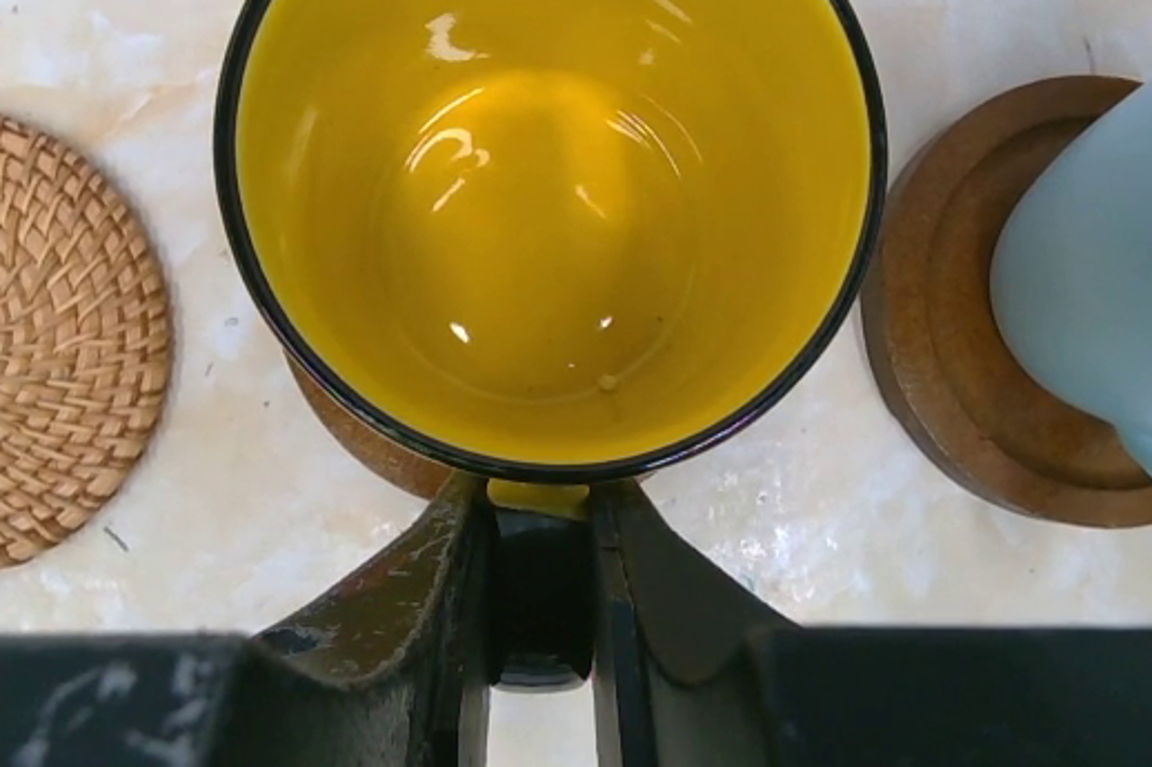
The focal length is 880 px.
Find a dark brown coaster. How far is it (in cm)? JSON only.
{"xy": [1008, 441], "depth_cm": 20.3}
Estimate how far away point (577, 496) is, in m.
0.12
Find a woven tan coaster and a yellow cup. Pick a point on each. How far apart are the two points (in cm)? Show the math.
Woven tan coaster: at (16, 341), depth ≈ 19.4 cm
Yellow cup: at (554, 143), depth ≈ 17.9 cm
Offset across the image ≈ 12.8 cm
Depth offset = 19.4 - 17.9 = 1.5 cm
Straight-line distance = √(offset across the image² + depth offset²) = √(12.8² + 1.5²) = 12.9 cm
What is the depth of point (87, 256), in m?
0.20
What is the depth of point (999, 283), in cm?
19.8
